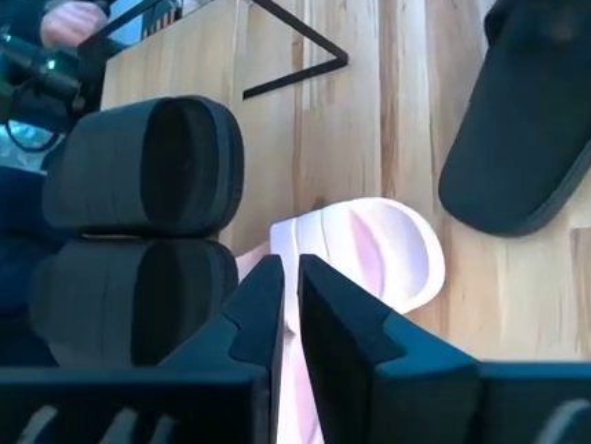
[request] Measure the width of the black slide near (x=146, y=168) from the image.
1: 0.090 m
2: 0.164 m
3: 0.049 m
[reply] 1
[request] From where this photo was taken, how far away is the pink slide near (x=367, y=235)?
1: 0.356 m
2: 0.580 m
3: 0.944 m
[reply] 1
[request] What's the straight distance from the pink slide near (x=367, y=235) over to the black slide near (x=146, y=168)?
1: 0.341 m
2: 1.220 m
3: 0.180 m
4: 0.645 m
[reply] 3
